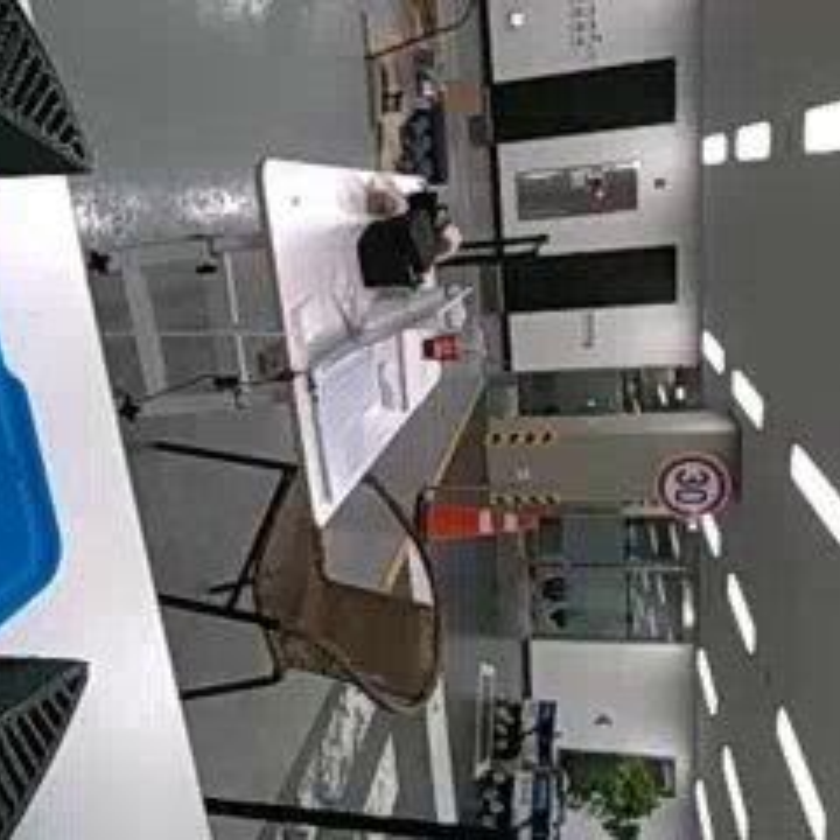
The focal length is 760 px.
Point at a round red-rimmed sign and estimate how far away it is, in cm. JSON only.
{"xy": [694, 481], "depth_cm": 482.1}
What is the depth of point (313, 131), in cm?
357.0
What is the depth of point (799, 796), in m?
5.593
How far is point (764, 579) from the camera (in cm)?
673.1
